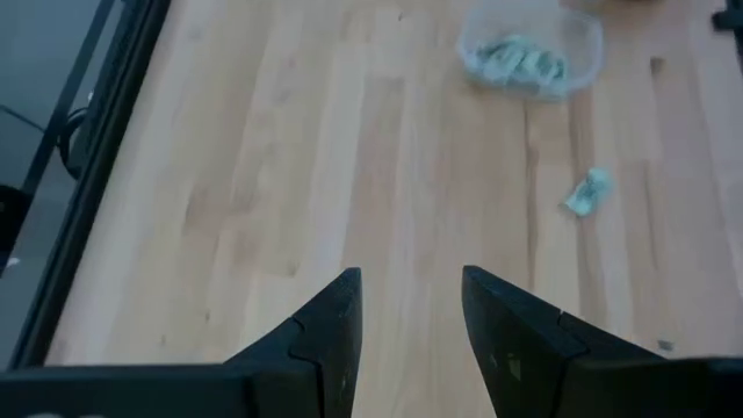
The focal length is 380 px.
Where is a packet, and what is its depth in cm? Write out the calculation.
Location: (591, 191)
Endpoints: (579, 184), (601, 201)
Size in pixels = √((601 - 579)² + (201 - 184)²) = 28 px
Real size ≈ 2.7 cm
Distance from the camera = focal length × real size / size in pixels = 380 × 2.7 / 28 = 36.6 cm
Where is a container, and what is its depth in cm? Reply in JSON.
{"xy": [533, 52], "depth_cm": 41.9}
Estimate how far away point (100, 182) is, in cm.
43.9
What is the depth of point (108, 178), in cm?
44.7
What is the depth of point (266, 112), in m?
0.457
